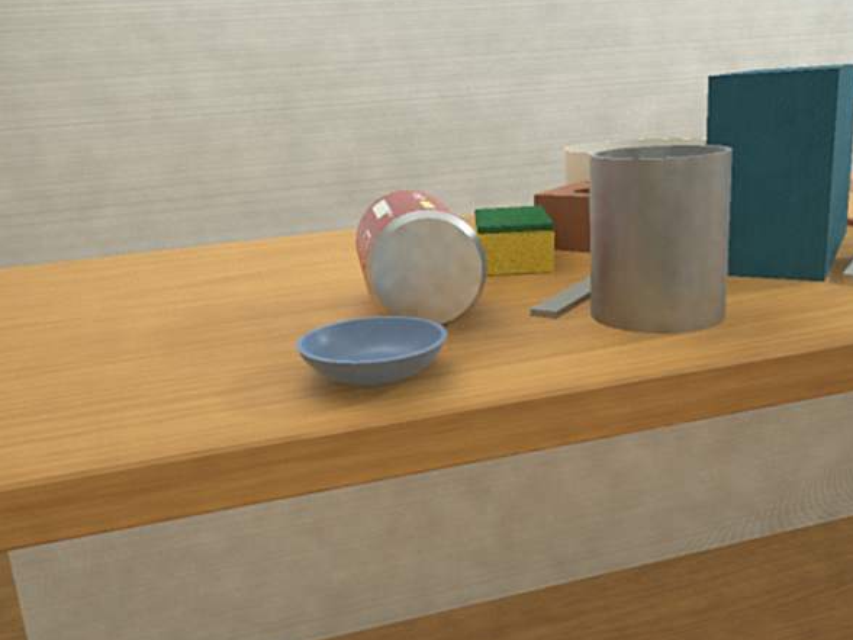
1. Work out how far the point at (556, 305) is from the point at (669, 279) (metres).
0.082
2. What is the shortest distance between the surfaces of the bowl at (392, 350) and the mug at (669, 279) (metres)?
0.108
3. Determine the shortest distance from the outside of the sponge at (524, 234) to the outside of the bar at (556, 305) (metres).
0.040
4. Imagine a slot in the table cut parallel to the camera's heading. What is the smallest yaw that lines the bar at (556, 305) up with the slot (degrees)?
35
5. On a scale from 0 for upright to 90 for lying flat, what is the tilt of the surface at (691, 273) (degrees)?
0
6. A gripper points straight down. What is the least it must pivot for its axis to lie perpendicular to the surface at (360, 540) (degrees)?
90
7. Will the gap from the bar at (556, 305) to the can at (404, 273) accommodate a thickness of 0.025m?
yes
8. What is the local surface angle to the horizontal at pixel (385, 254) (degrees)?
89
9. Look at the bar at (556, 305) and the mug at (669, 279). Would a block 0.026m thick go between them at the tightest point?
no
